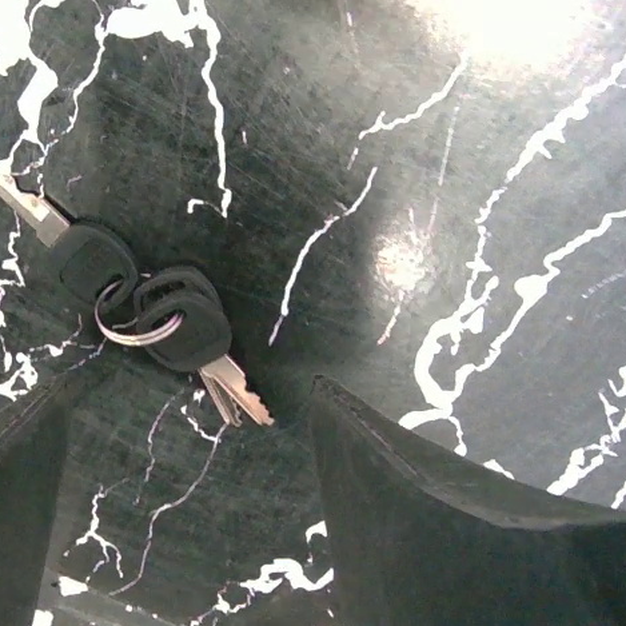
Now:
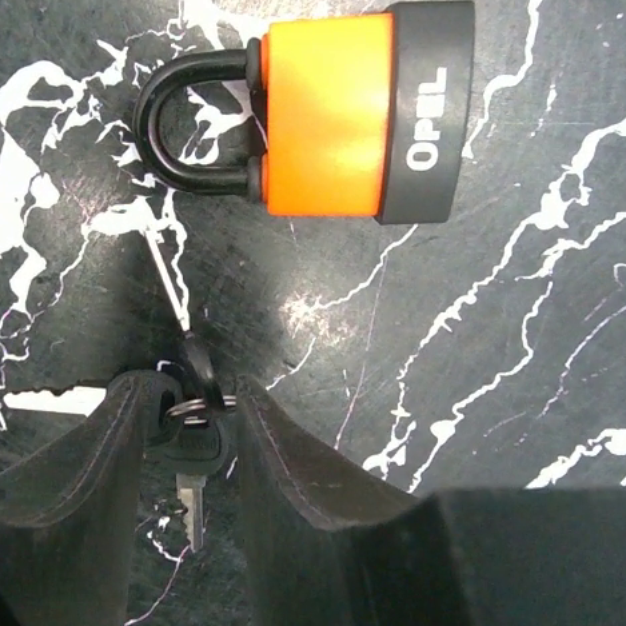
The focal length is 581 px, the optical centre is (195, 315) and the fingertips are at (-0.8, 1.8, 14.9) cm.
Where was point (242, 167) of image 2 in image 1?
out of view
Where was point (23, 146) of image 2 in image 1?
out of view
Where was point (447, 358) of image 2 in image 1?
[543, 194]
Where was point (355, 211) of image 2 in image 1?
out of view
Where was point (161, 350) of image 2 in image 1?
[192, 187]
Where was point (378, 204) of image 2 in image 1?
out of view
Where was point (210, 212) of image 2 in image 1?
[247, 3]
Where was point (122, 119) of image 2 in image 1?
out of view
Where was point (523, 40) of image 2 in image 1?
out of view
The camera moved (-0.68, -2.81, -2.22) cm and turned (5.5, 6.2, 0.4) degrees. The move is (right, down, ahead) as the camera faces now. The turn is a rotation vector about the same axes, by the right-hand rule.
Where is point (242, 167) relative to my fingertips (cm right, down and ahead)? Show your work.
Match in image 1: out of view, so can't triangulate
Depth by eye ≈ 14.1 cm
Right of the camera = (x - centre x) × depth / focal length = (242 - 195) × 14.1 / 581 = 1.1 cm
Down from the camera = (y - centre y) × depth / focal length = (167 - 315) × 14.1 / 581 = -3.6 cm
From the fingertips = (right, down, depth) - fingertips = (1.1, -3.6, 14.1) - (-0.8, 1.8, 14.9) = (1.9, -5.4, -0.8) cm
Would the fingertips close on that exact spot? no
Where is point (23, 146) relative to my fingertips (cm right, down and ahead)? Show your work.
Match in image 1: out of view, so can't triangulate
Depth by eye ≈ 14.6 cm
Right of the camera = (x - centre x) × depth / focal length = (23 - 195) × 14.6 / 581 = -4.3 cm
Down from the camera = (y - centre y) × depth / focal length = (146 - 315) × 14.6 / 581 = -4.2 cm
From the fingertips = (right, down, depth) - fingertips = (-4.3, -4.2, 14.6) - (-0.8, 1.8, 14.9) = (-3.5, -6.0, -0.3) cm
Would the fingertips close on that exact spot? no
